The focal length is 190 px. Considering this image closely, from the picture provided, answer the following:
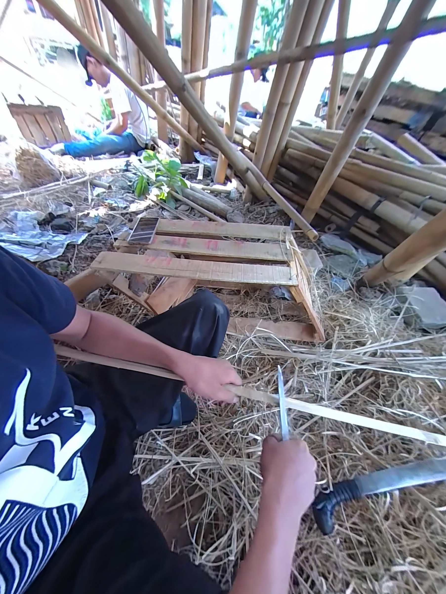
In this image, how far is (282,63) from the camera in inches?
35.28

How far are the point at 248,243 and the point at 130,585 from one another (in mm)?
728

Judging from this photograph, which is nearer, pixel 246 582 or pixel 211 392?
pixel 246 582

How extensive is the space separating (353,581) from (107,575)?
48.8 centimetres

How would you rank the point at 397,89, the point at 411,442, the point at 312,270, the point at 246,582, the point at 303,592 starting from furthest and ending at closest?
the point at 397,89
the point at 312,270
the point at 411,442
the point at 303,592
the point at 246,582

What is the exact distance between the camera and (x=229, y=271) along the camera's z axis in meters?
0.57

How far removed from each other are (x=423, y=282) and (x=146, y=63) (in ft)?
7.98

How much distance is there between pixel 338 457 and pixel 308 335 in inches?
15.20

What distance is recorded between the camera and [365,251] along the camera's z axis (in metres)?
1.19

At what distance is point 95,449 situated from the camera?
0.971 feet

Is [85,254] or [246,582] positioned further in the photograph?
[85,254]

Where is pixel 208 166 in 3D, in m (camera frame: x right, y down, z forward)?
(-0.128, -1.159, 1.695)

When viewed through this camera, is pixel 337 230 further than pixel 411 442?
Yes

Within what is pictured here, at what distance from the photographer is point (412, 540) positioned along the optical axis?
415 millimetres

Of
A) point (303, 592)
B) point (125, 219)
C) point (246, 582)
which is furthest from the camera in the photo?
point (125, 219)

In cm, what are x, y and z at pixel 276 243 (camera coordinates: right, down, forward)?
(18.7, -18.7, 66.6)

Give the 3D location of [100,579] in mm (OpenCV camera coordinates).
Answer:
(-154, 353, 239)

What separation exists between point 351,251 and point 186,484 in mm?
1275

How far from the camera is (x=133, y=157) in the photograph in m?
1.73

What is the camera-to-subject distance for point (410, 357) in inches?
27.88

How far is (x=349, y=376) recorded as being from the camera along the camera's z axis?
69.0cm

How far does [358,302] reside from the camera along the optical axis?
0.91 metres

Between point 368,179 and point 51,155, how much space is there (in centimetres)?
205.7
